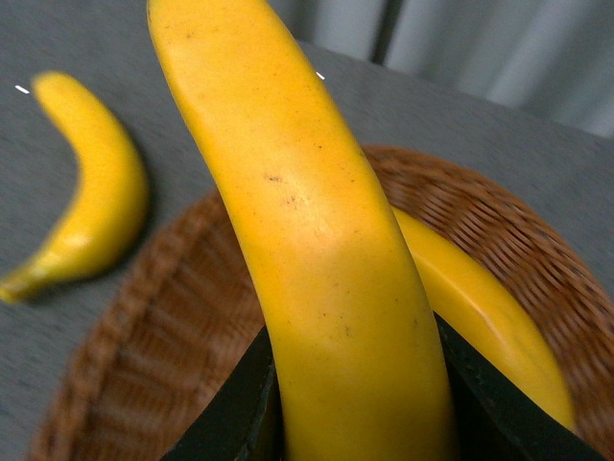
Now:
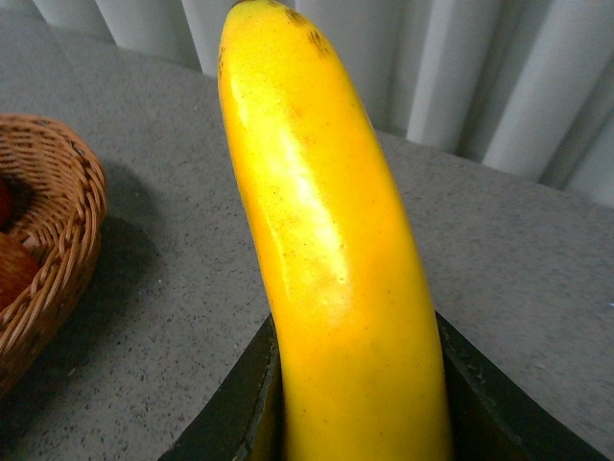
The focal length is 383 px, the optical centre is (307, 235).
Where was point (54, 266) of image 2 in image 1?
out of view
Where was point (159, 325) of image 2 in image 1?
out of view
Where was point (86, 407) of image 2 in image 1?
out of view
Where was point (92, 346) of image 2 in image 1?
out of view
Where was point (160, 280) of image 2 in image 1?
out of view
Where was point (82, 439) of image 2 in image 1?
out of view
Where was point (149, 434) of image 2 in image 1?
out of view
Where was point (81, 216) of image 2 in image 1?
out of view
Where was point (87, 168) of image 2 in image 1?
out of view
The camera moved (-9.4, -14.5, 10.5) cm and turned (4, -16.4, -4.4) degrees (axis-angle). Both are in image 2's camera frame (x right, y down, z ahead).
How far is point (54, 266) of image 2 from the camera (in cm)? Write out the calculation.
Same point in image 1: out of view, so can't triangulate
Estimated depth ≈ 22.7 cm
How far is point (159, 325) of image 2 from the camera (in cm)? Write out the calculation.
Same point in image 1: out of view, so can't triangulate
Estimated depth ≈ 26.9 cm
